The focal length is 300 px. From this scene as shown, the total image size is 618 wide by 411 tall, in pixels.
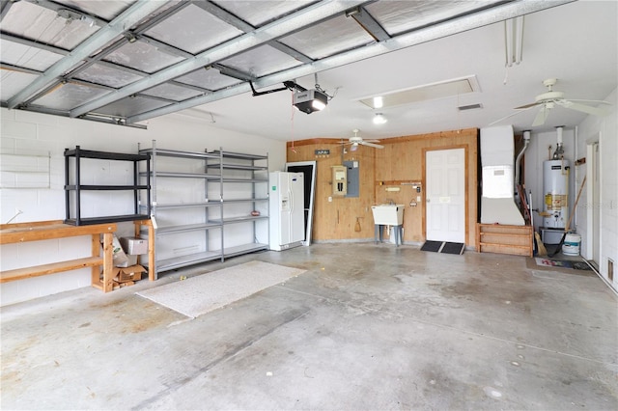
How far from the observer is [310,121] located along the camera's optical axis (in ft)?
18.0

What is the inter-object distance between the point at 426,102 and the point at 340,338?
11.4 feet

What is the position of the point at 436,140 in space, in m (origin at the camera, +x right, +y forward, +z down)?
(2.91, 6.81, -1.48)

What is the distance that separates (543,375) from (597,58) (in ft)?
9.91

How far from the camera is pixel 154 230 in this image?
176 inches

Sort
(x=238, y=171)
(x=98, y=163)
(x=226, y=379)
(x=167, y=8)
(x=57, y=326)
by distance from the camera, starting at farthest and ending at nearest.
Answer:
1. (x=238, y=171)
2. (x=98, y=163)
3. (x=57, y=326)
4. (x=226, y=379)
5. (x=167, y=8)

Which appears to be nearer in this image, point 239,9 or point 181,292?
point 239,9

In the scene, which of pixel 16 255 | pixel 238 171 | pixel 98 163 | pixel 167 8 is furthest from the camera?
pixel 238 171

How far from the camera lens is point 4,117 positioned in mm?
3555

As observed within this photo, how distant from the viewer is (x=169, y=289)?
13.2ft

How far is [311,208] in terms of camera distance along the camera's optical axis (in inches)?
291

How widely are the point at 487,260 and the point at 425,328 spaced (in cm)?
349

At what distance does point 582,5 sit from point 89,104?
473 cm

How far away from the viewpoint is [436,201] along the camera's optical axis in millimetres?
6883

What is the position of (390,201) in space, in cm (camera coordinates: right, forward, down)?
(204, 748, -11)

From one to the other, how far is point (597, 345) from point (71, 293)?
569 cm

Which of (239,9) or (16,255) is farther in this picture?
(16,255)

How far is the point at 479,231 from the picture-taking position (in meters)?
6.29

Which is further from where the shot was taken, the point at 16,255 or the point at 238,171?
the point at 238,171

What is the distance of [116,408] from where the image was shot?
6.09 ft

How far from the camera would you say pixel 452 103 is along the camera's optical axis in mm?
4461

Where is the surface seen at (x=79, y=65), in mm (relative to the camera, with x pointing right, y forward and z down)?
(-1841, 2404, -1128)

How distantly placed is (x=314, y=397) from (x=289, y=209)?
4885 millimetres
